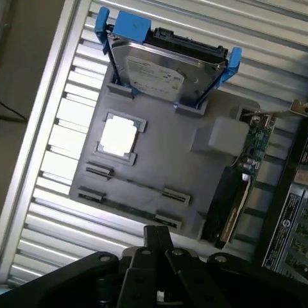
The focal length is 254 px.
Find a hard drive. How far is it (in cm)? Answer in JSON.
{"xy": [156, 71], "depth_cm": 24.4}
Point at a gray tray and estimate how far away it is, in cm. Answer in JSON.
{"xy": [170, 160], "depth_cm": 34.9}
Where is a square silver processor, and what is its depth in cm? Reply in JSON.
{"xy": [118, 136], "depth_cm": 33.8}
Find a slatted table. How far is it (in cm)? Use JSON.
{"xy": [63, 138], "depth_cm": 36.4}
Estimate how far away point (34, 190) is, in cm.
37.0
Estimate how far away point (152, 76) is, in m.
0.260
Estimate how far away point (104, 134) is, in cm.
33.9
